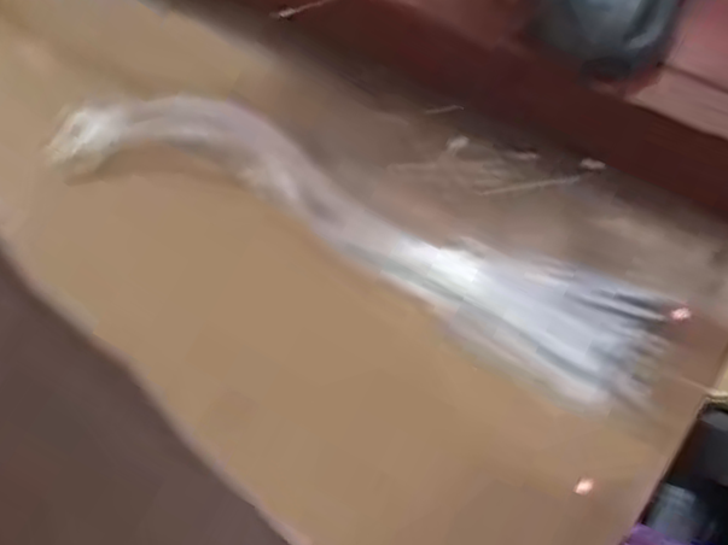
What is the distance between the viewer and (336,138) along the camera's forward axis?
56.4cm

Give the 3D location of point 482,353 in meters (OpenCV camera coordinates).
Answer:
(0.065, 0.045, 0.464)

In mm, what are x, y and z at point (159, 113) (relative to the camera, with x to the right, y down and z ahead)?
(-138, -108, 569)

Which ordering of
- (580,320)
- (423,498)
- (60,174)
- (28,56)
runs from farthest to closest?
(28,56), (60,174), (580,320), (423,498)

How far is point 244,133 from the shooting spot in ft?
1.843

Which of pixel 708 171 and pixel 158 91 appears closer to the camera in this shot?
pixel 708 171

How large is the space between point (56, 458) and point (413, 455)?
0.258 meters

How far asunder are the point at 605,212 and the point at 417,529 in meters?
0.231

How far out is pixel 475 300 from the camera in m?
0.483

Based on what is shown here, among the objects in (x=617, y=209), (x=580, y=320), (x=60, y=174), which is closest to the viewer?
(x=580, y=320)

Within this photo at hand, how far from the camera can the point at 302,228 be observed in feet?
1.707

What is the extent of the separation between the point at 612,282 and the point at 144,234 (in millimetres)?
298

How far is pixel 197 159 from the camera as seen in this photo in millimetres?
566

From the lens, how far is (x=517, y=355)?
46.2 cm

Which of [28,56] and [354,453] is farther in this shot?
[28,56]

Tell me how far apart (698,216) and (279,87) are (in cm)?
28.5

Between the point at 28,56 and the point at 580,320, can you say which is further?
the point at 28,56

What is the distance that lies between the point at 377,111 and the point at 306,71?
0.058 metres

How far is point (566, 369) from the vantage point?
0.455 metres

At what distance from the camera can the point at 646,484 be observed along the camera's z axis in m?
0.420

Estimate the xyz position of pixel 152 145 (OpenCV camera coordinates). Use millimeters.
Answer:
(-142, -86, 565)

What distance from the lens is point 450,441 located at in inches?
17.20

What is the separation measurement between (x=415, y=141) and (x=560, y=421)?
216 millimetres
